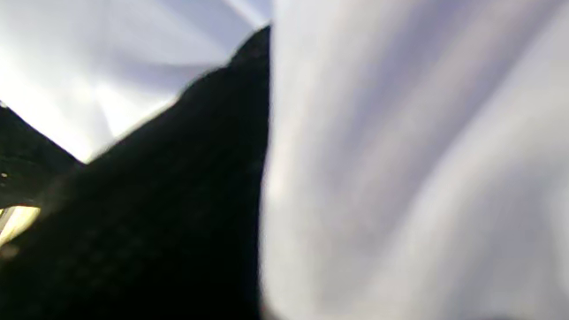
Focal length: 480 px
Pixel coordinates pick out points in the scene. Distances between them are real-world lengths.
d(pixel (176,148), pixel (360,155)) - 2.4 centimeters
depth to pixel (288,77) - 6.5 centimeters
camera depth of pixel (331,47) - 6.3 centimeters
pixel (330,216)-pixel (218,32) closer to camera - pixel (330,216)
